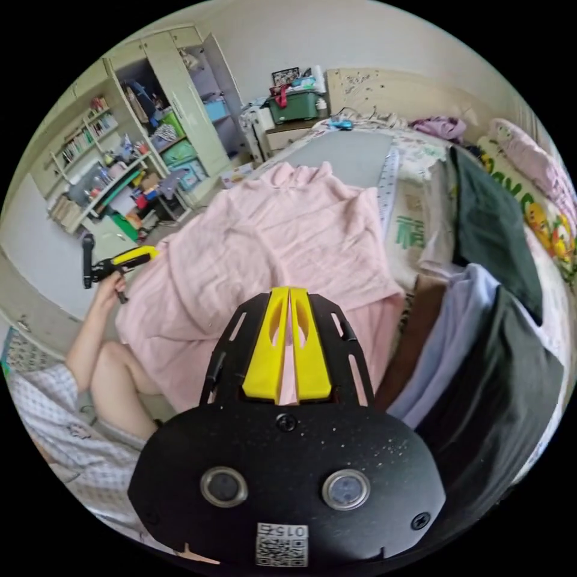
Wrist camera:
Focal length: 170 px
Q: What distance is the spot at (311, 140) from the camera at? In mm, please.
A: 713mm
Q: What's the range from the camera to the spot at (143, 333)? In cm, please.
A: 26.0cm
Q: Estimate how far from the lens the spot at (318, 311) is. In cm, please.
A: 9.5cm
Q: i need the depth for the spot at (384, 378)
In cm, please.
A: 16.7cm
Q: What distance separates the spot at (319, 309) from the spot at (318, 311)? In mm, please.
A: 1mm
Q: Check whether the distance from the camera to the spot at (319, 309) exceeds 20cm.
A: no
